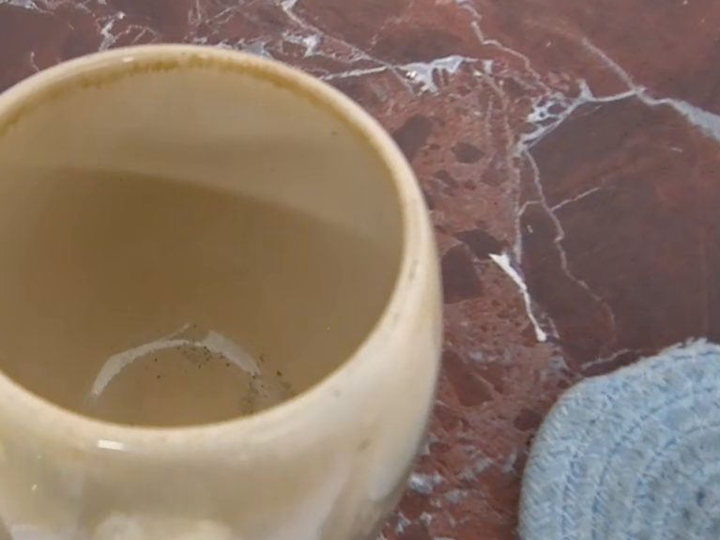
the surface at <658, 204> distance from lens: 23.2 cm
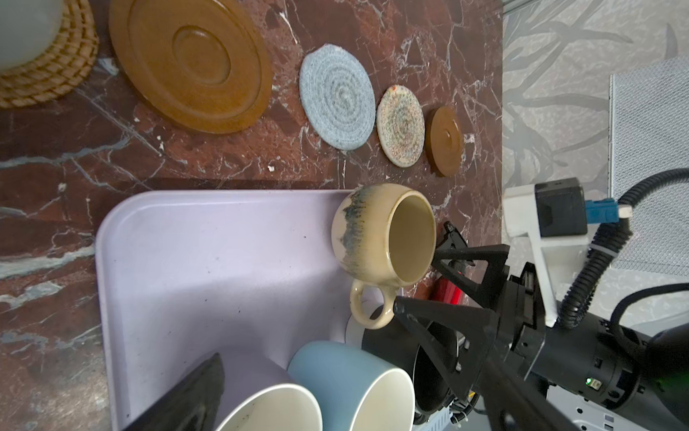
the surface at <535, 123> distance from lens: 67.6 cm
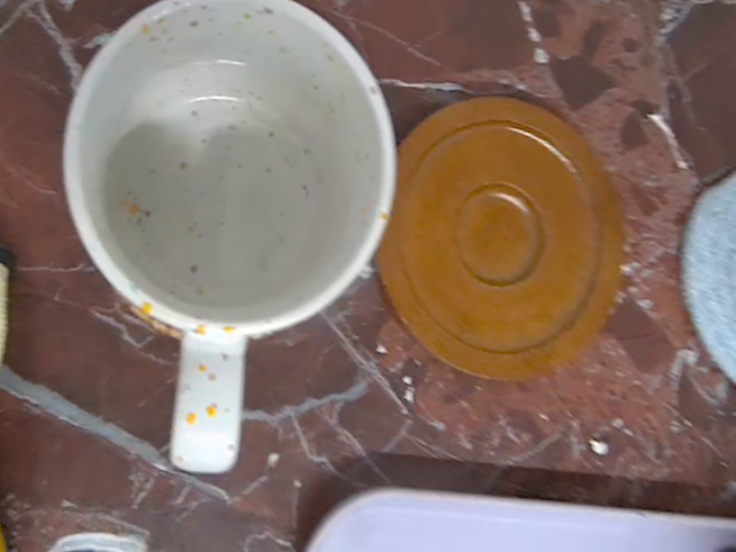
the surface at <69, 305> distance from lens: 28.7 cm
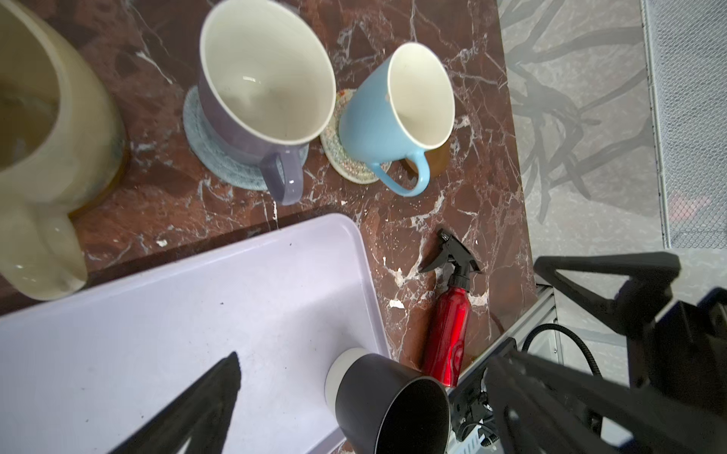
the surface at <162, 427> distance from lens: 6.3 cm
